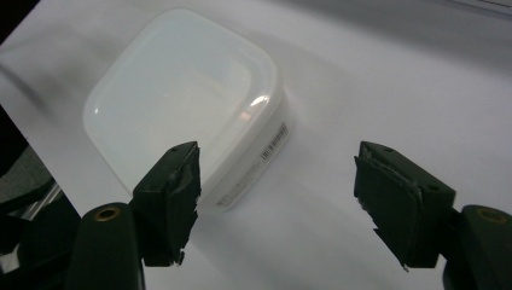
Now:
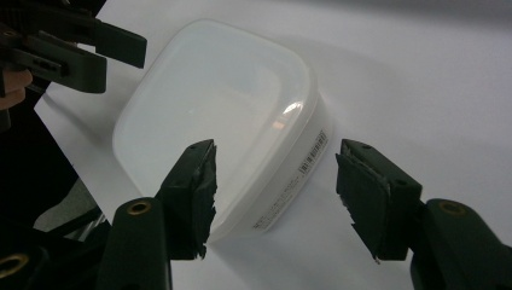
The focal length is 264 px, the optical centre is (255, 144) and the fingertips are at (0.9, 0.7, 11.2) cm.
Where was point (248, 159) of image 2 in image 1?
[216, 143]
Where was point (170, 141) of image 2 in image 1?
[143, 122]
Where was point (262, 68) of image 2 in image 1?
[234, 62]
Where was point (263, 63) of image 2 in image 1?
[236, 58]
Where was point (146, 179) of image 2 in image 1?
[119, 156]
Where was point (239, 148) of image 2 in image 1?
[208, 133]
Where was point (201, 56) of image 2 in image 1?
[177, 43]
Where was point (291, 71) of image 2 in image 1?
[261, 69]
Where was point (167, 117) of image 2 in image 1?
[141, 99]
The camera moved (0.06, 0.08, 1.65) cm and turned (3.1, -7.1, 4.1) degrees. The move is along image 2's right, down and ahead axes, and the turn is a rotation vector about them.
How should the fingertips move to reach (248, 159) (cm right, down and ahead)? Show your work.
Match in image 1: (216, 143)
Lens distortion: small
Corrected for the turn = (216, 143) rotated by (-3.1, 7.1, -4.1) degrees = (249, 159)
Shift in x = 249 - 248 = 1 px, too small to triangulate
Depth by eye ~ 12.4 cm
Right of the camera = (x - centre x) * depth / focal length = (248 - 255) * 12.4 / 264 = -0.3 cm
Down from the camera = (y - centre y) * depth / focal length = (159 - 144) * 12.4 / 264 = 0.7 cm
Offset = (right, down, depth) - fingertips = (-0.3, 0.7, 12.4) - (0.9, 0.7, 11.2) = (-1.2, 0.0, 1.2) cm
Between the fingers? maybe
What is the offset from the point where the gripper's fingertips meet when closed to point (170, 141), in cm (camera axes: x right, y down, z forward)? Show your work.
Match in image 1: (143, 122)
Lens distortion: small
Corrected for the turn = (143, 122) rotated by (-3.1, 7.1, -4.1) degrees = (179, 144)
Shift in x = 179 - 170 = 9 px, too small to triangulate
Depth by eye ~ 15.5 cm
Right of the camera = (x - centre x) * depth / focal length = (170 - 255) * 15.5 / 264 = -5.0 cm
Down from the camera = (y - centre y) * depth / focal length = (141 - 144) * 15.5 / 264 = -0.2 cm
Offset = (right, down, depth) - fingertips = (-5.0, -0.2, 15.5) - (0.9, 0.7, 11.2) = (-5.9, -0.9, 4.3) cm
Between the fingers? no
